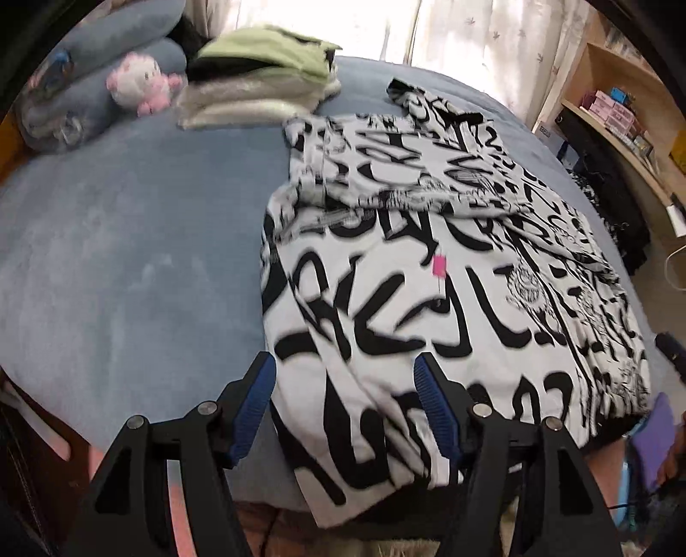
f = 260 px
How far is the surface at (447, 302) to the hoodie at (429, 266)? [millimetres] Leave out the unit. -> 44
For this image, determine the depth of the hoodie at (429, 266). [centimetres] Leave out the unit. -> 24.5
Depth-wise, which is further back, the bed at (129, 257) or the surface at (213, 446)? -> bed at (129, 257)
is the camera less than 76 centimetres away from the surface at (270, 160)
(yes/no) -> yes
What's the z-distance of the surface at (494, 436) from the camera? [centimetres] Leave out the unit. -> 5.7
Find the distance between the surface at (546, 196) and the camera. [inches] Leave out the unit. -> 16.2
